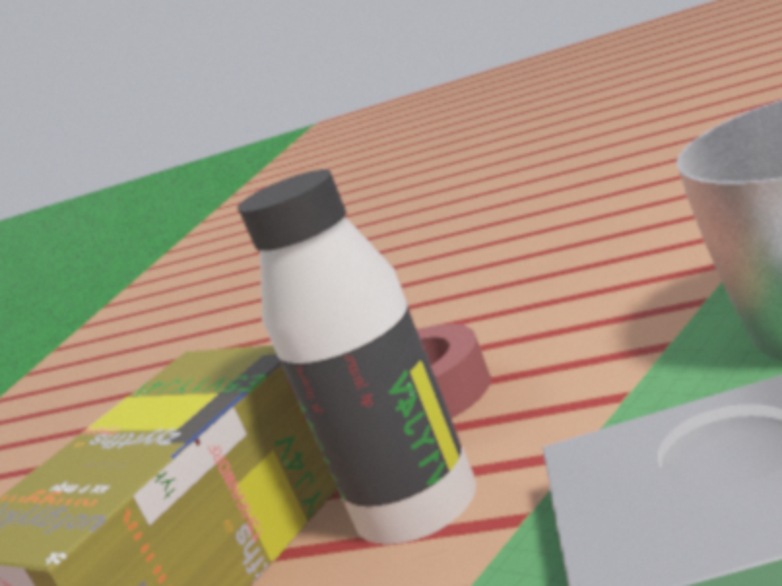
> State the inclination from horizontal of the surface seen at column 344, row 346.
89°
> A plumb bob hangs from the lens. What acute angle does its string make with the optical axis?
71°
